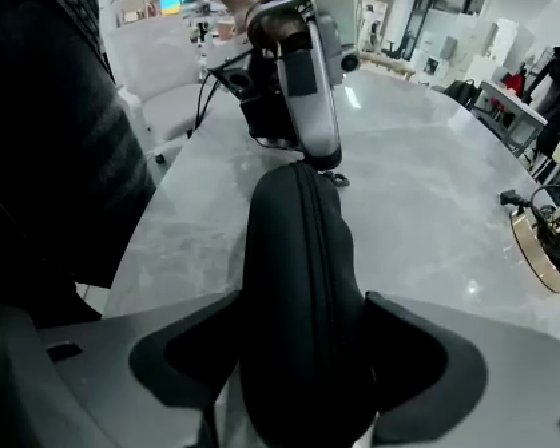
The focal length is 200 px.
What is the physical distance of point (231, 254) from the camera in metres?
0.15

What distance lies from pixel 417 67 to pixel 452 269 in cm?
496.1

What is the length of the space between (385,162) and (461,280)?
0.512ft

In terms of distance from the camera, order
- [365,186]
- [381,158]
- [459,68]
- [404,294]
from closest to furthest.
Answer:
[404,294] < [365,186] < [381,158] < [459,68]

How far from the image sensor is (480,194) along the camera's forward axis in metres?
0.20

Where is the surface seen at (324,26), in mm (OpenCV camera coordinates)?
(30, -151, 109)

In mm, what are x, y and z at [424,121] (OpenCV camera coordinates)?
(283, -198, 306)

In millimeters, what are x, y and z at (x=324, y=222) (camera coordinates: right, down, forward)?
(21, 0, 95)

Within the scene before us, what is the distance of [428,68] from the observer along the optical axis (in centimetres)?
254.9

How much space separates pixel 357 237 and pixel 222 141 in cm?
18.7

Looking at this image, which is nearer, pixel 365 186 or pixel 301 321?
pixel 301 321

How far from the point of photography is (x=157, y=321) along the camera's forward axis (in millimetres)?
124

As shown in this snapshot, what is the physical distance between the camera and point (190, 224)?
16.3 centimetres

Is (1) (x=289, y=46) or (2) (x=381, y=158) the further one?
(2) (x=381, y=158)

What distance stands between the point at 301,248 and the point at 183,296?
94 millimetres

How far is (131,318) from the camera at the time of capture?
0.12m

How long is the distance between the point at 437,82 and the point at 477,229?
392.9cm

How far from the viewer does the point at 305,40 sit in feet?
0.36

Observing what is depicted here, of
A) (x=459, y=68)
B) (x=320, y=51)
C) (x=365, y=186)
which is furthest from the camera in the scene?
(x=459, y=68)

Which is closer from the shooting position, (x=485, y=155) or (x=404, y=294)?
(x=404, y=294)

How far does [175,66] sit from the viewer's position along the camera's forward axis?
3.340 ft

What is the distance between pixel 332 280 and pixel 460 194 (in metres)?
0.24

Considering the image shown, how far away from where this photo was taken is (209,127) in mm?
246
